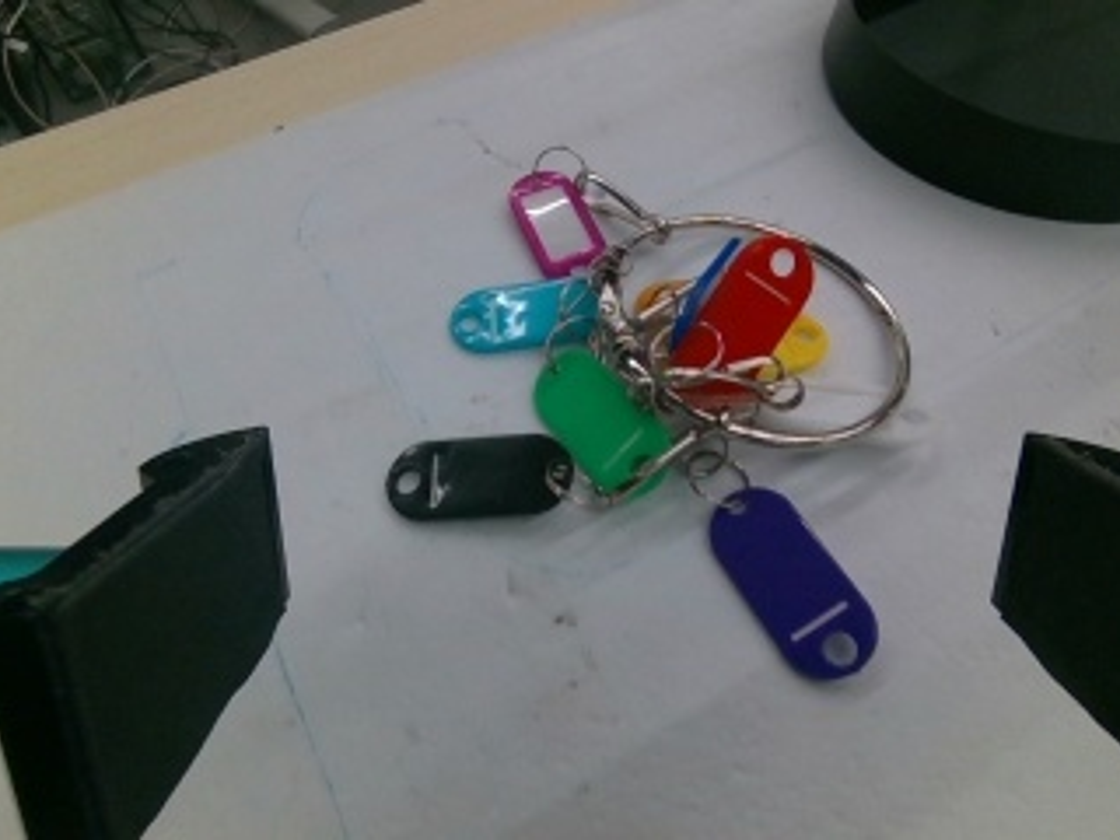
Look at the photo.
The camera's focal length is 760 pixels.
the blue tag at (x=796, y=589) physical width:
2 centimetres.
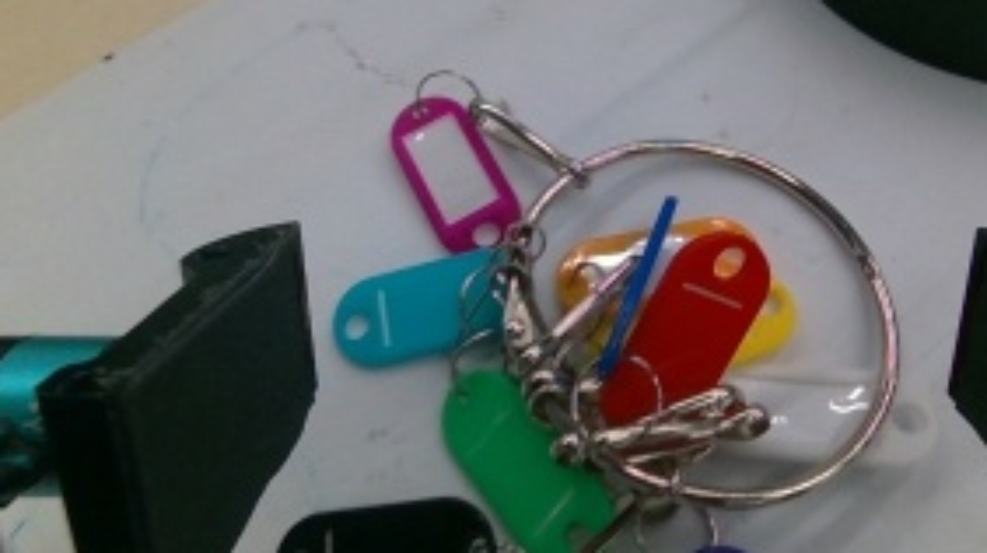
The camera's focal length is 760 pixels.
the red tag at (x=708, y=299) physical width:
2 centimetres.
